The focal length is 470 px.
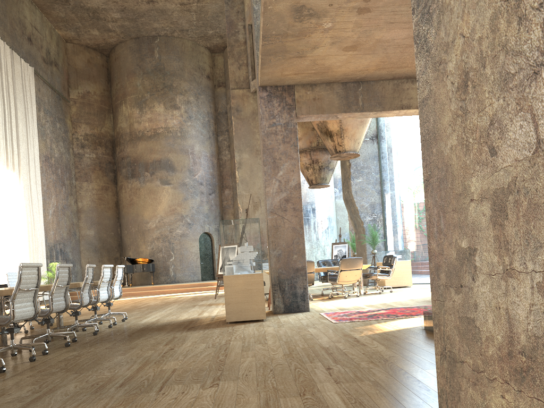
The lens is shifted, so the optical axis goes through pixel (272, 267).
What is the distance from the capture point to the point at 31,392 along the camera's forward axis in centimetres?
347

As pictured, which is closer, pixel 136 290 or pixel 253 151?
pixel 253 151

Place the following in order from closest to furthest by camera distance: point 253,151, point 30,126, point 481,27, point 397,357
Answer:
point 481,27 < point 397,357 < point 253,151 < point 30,126

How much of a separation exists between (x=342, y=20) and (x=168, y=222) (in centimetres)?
1624

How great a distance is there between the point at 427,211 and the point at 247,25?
15.3 metres

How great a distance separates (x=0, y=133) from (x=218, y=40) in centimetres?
1148

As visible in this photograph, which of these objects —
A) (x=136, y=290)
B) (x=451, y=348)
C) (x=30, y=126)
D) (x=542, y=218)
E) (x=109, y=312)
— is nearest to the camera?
(x=542, y=218)

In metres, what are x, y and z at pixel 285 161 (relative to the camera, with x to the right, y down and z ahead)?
(0.22, -1.79, 7.89)

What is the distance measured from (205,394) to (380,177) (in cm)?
1256

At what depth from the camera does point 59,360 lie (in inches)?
188

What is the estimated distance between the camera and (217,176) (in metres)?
22.7

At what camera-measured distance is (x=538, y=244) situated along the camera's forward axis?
81cm

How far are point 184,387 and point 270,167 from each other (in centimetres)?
526

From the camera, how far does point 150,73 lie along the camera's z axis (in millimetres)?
21081

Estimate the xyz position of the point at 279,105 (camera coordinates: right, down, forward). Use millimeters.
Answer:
(130, -2733, 7891)

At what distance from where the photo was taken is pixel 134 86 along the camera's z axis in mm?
21240

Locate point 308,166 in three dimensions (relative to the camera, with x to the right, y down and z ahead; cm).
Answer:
(132, -366, 1697)

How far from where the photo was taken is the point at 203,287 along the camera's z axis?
18.8 metres

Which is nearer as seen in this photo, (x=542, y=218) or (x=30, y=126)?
(x=542, y=218)

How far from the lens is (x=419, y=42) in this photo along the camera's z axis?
1.27 metres

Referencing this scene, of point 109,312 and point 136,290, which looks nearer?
point 109,312

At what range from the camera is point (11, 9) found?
16191 mm

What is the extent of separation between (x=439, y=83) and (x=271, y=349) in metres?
3.64
